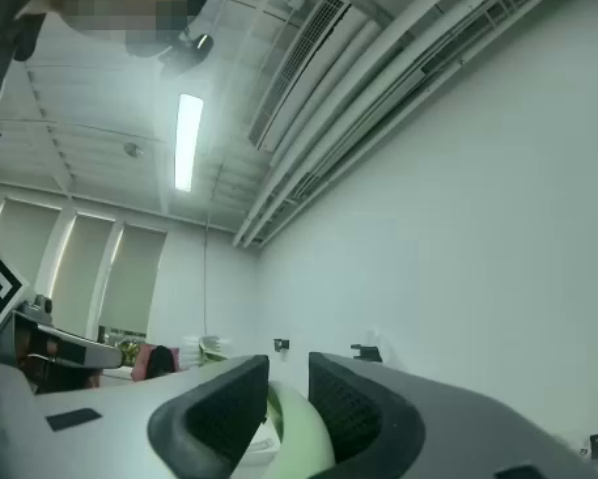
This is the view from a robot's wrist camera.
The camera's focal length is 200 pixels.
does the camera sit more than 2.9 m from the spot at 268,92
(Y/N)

N

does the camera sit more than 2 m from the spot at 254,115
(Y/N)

N

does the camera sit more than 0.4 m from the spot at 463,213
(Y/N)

Y

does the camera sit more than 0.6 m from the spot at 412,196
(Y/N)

Y

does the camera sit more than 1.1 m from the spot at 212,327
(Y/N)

Y

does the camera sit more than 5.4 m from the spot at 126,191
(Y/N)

N

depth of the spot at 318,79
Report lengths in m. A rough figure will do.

1.2 m

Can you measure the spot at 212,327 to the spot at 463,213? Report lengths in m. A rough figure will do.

3.0 m

